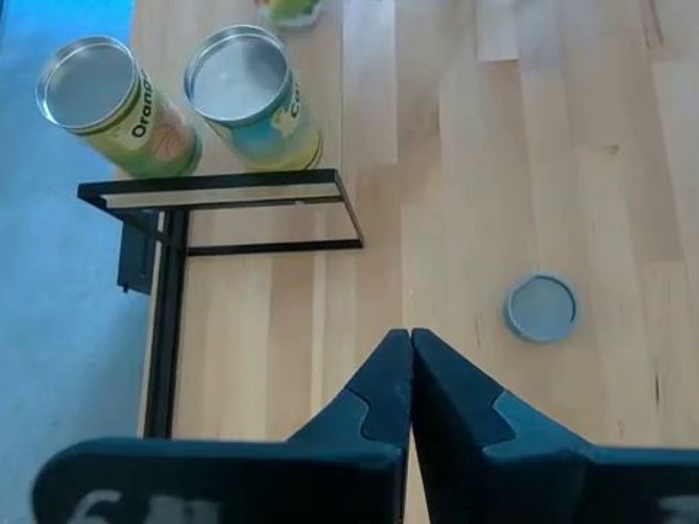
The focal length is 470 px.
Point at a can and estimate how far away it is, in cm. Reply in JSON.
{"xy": [101, 99], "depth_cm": 30.2}
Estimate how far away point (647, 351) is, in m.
0.45
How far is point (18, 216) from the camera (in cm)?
154.6
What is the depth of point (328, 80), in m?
0.56
